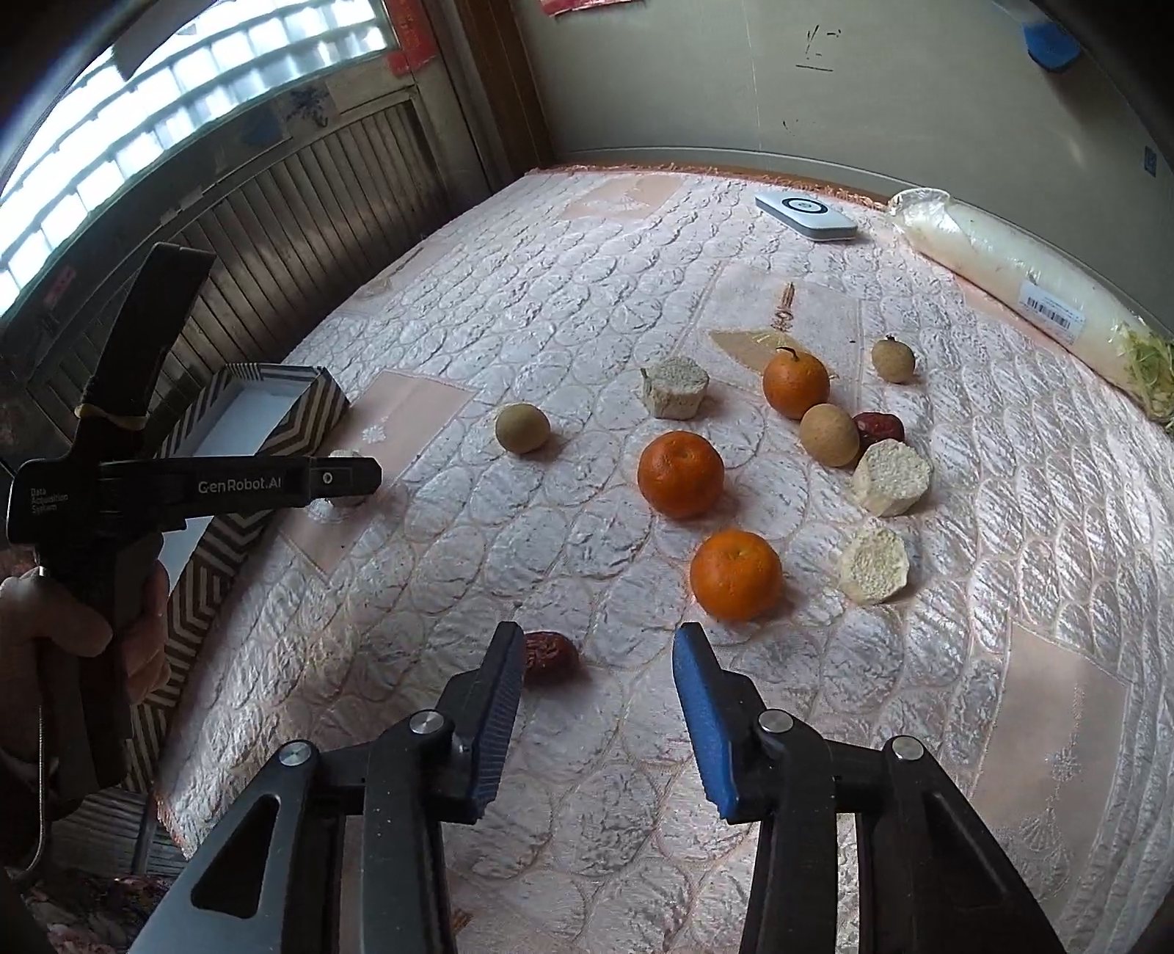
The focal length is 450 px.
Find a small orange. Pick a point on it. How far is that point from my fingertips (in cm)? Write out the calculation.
Where the fingertips would meet: at (593, 645), depth ≈ 12.9 cm
Small orange: at (735, 571), depth ≈ 14.1 cm
Ahead = object depth − fingertip depth = 14.1 − 12.9 = 1.2 cm
Right of the fingertips ≈ 4.6 cm
Down from the fingertips ≈ -2.0 cm
Distance = √(ahead² + right² + down²) = √(1.2² + 4.6² + (-2.0)²) = 5.2 cm
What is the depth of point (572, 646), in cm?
15.6
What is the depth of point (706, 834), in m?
0.119
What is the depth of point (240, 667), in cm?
18.5
